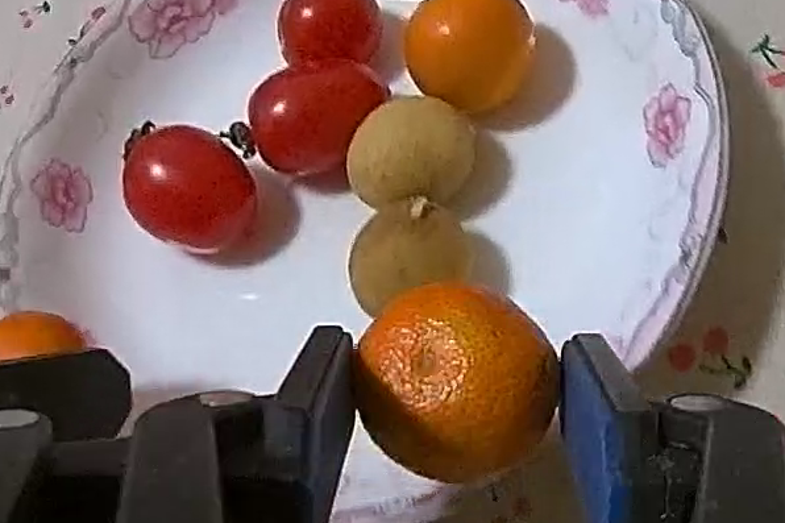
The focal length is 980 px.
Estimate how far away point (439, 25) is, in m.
0.24
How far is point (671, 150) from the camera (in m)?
0.21
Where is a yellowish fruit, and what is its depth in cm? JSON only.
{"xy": [416, 146], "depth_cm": 22.6}
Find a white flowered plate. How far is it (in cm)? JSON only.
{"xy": [592, 200], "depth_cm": 22.9}
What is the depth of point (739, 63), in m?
0.25
